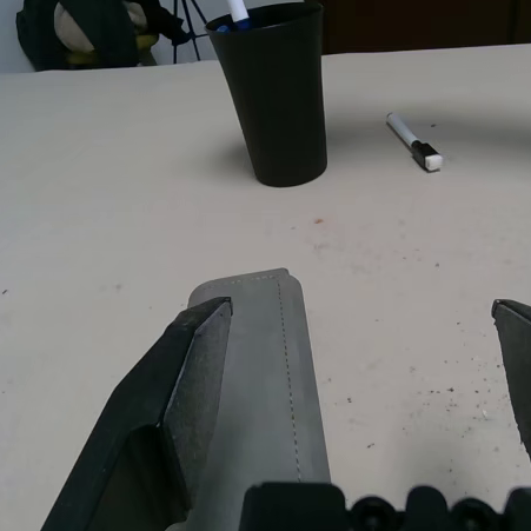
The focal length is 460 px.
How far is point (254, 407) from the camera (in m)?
0.172
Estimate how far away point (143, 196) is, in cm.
37.9
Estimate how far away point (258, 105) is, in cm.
31.2
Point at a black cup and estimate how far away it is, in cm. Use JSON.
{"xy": [272, 94], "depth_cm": 30.6}
